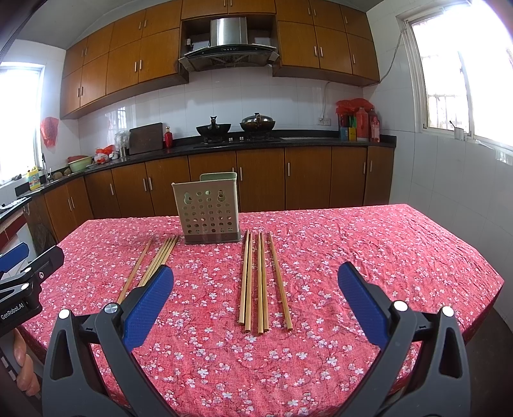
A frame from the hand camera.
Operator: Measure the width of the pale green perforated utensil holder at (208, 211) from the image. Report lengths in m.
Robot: approximately 0.131 meters
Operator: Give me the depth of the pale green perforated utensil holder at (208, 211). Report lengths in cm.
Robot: approximately 40.6 centimeters
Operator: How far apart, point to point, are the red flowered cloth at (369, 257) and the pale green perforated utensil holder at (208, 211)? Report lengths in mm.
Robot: approximately 345 millimeters
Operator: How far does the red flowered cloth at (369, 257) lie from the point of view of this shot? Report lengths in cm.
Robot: approximately 34.6 centimeters
